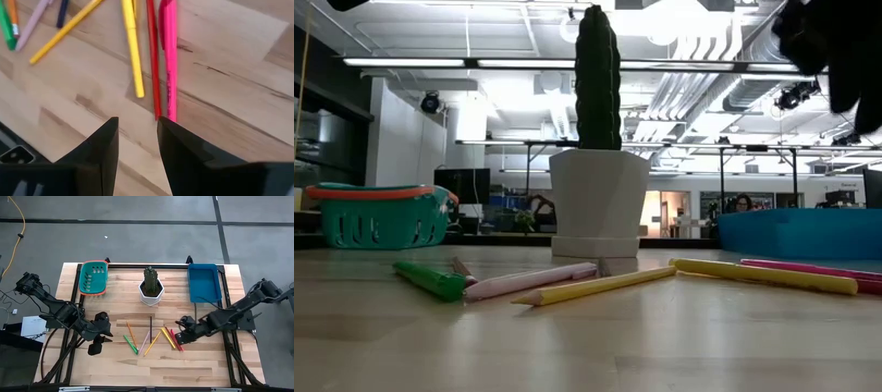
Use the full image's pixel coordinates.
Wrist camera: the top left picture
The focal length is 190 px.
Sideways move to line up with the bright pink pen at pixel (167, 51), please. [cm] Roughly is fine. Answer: right 3 centimeters
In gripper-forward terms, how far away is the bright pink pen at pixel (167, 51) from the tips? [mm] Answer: 90 millimeters
